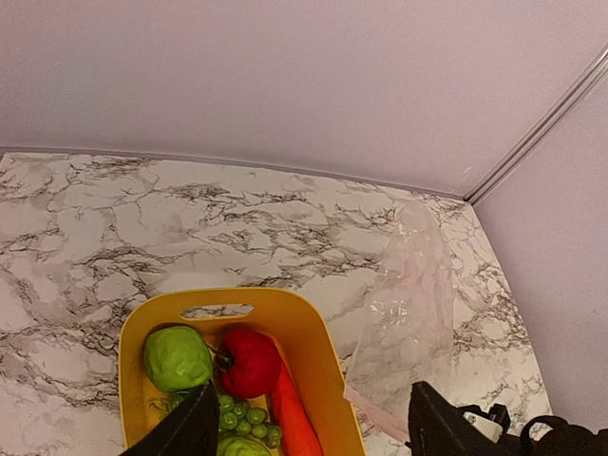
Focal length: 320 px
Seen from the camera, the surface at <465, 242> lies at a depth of 72.6 cm.
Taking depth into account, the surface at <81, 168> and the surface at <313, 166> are 44.6 cm apart.
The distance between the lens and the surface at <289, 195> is 57.8 cm.
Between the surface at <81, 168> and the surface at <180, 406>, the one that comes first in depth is the surface at <180, 406>.
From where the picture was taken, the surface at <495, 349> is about 56.8 cm away.
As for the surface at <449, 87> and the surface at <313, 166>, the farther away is the surface at <313, 166>.
